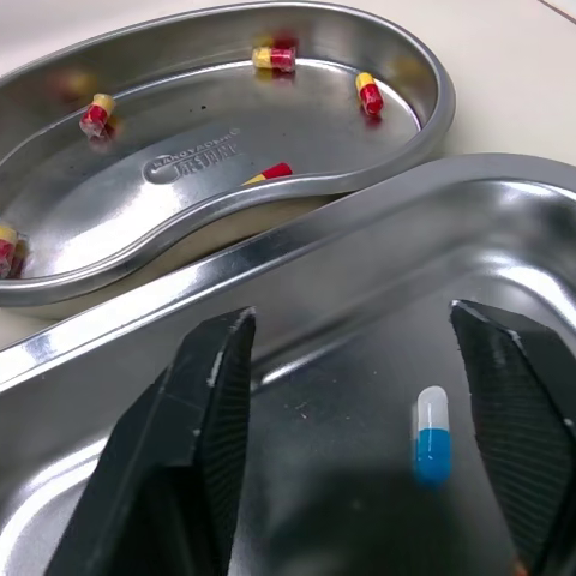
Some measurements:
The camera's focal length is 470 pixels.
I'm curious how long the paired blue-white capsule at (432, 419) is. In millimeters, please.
roughly 25 mm

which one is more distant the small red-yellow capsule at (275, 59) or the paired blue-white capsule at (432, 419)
the small red-yellow capsule

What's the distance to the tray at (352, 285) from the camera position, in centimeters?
roughly 13.2 cm

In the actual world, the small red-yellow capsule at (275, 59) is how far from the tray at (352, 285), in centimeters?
roughly 12.6 cm

